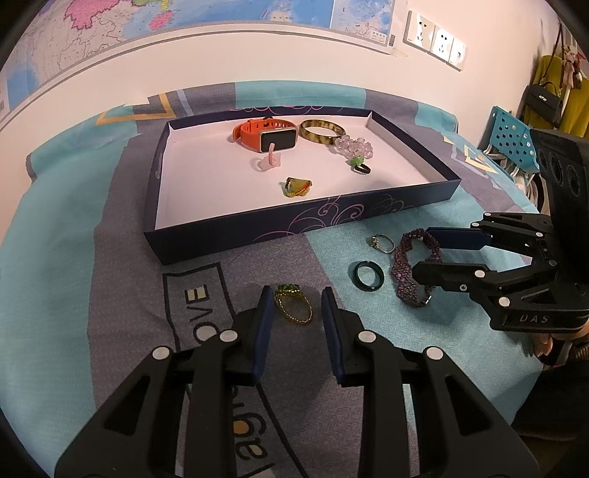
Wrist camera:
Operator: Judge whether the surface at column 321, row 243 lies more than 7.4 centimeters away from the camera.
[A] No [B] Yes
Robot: B
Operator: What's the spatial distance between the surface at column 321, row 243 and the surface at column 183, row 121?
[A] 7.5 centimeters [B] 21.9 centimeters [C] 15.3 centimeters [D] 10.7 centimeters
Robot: B
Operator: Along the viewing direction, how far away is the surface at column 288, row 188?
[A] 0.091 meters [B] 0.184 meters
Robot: B
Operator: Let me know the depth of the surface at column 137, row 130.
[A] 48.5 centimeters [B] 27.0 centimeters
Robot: B
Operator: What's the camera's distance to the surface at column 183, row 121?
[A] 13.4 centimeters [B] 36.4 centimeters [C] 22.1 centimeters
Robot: C
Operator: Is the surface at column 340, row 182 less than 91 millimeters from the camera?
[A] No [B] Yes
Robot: A
